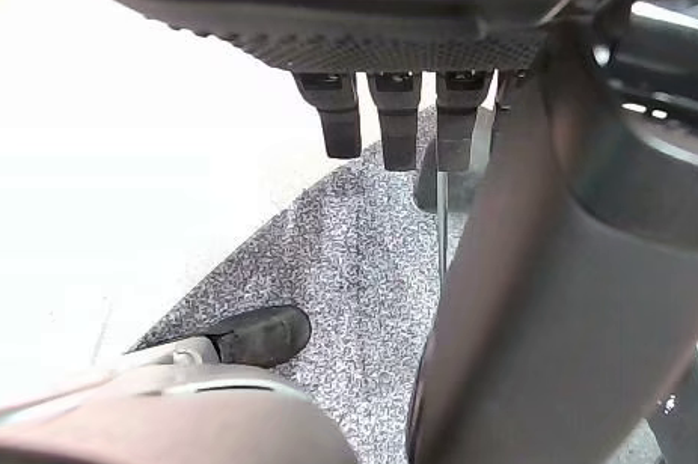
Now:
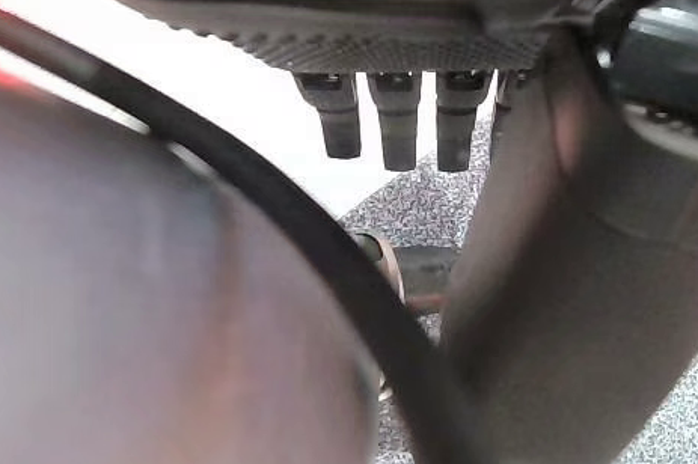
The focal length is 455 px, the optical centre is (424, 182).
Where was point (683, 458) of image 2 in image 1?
hidden
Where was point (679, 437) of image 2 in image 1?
hidden
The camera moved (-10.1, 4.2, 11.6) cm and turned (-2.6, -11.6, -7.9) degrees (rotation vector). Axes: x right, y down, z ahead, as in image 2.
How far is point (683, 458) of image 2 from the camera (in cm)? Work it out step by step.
In image 1: hidden, so can't triangulate
Estimated depth ≈ 50.1 cm
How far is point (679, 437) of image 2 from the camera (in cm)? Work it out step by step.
In image 1: hidden, so can't triangulate
Estimated depth ≈ 50.4 cm
